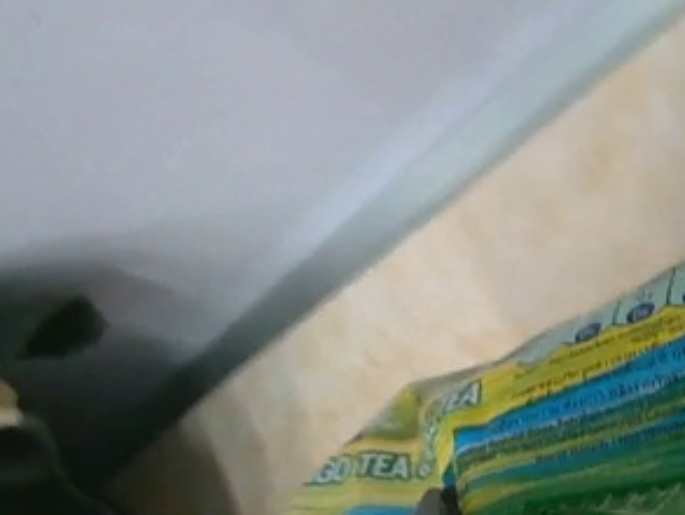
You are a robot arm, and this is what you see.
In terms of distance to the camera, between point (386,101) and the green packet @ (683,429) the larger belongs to point (386,101).
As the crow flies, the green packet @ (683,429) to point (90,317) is 0.350 metres.
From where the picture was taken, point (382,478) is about 0.160 metres away.
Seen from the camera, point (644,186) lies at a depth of 0.333 metres.
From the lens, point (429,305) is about 0.406 metres away.
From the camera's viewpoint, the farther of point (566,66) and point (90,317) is point (90,317).
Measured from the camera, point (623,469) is 0.121 metres away.
